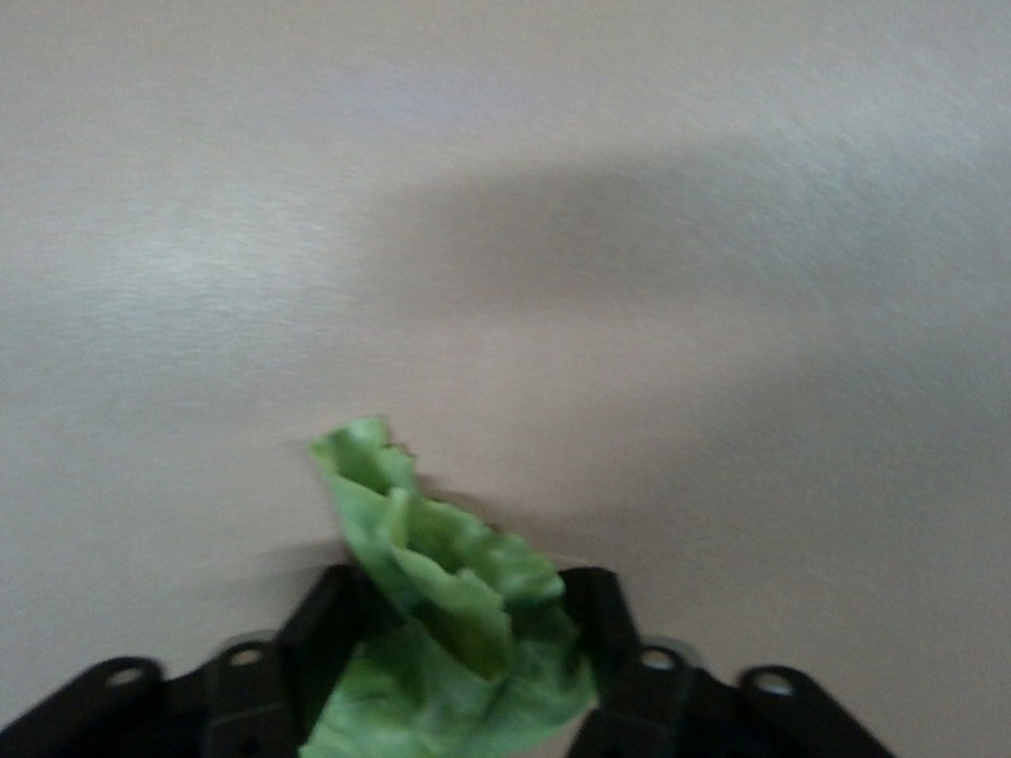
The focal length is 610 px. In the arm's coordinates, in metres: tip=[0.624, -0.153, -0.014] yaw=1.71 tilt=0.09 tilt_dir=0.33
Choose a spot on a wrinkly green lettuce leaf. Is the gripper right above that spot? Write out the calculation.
Wrinkly green lettuce leaf: at (435, 607)
Going straight down, the gripper lands at: (472, 617)
Error right in the picture ≈ -0.006 m
Error up in the picture ≈ 0.022 m
Picture right, in the arm's axes = (cos(yaw), sin(yaw)) = (cos(1.71), sin(1.71)) = (-0.139, 0.990)
Picture up, in the arm's axes = (-sin(yaw), cos(yaw)) = (-0.990, -0.139)
Move = error right × picture right + error up × picture up = -0.006 × (-0.139, 0.990) + 0.022 × (-0.990, -0.139) = (-0.021, -0.009) m
Goal = tip + move = (0.624, -0.153) + (-0.021, -0.009) = (0.603, -0.162) m
Distance to move = √((-0.021)² + (-0.009)²) = 0.023 m
Lined up (within 0.02 m)? 0.023 ≥ 0.02, so no
